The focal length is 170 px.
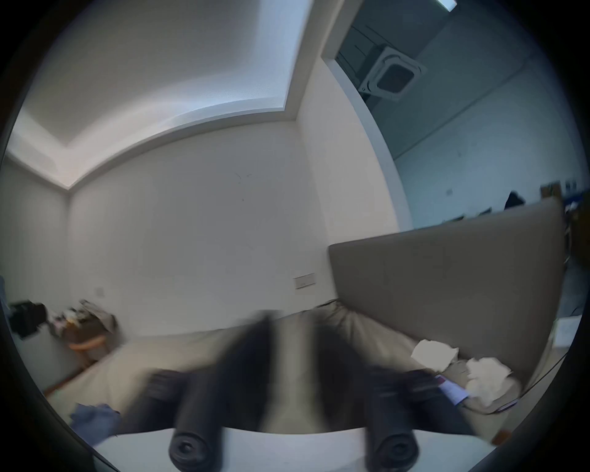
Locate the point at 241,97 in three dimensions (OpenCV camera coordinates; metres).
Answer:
(-0.590, -1.522, 1.464)

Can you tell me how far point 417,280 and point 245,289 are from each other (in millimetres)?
1200

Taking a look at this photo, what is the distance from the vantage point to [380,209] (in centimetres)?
82.3

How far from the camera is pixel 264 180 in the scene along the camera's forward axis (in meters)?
1.47

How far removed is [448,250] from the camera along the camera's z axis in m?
0.42

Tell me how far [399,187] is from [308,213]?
33.96 inches

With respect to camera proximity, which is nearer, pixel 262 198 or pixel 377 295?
pixel 377 295

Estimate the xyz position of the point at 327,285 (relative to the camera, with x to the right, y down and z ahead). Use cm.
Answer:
(27.9, 42.3, 146.3)

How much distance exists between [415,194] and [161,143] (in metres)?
6.16

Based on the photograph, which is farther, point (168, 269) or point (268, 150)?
point (268, 150)

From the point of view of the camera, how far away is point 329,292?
4.790 ft

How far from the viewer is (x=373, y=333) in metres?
0.78

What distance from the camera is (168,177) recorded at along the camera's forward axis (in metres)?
1.31

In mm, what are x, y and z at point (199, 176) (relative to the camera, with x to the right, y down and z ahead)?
(-859, -537, 1368)

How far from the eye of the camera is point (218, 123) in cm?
136.9

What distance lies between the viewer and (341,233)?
1.29 meters

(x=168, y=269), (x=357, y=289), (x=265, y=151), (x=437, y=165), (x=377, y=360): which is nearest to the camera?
(x=377, y=360)

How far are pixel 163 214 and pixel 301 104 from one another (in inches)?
65.41

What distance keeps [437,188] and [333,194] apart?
4550mm

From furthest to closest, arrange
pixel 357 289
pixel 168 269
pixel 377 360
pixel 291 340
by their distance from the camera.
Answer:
pixel 168 269 > pixel 357 289 > pixel 291 340 > pixel 377 360

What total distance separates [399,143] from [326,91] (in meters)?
5.11

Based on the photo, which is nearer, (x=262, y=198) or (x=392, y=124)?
(x=262, y=198)

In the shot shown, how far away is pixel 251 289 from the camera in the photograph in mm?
1348
